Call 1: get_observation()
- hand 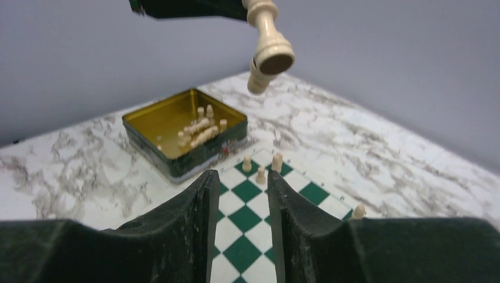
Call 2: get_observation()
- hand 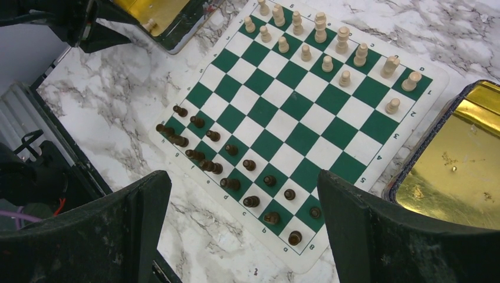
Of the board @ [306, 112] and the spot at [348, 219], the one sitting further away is the board @ [306, 112].
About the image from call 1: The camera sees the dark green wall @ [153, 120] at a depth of 20.4 in.
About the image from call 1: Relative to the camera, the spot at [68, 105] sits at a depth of 21.8 in.
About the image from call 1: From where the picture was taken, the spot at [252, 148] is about 19.1 in away.
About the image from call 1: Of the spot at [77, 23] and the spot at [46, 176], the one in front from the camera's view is the spot at [46, 176].
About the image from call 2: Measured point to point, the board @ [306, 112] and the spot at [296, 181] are 4.1 in apart.
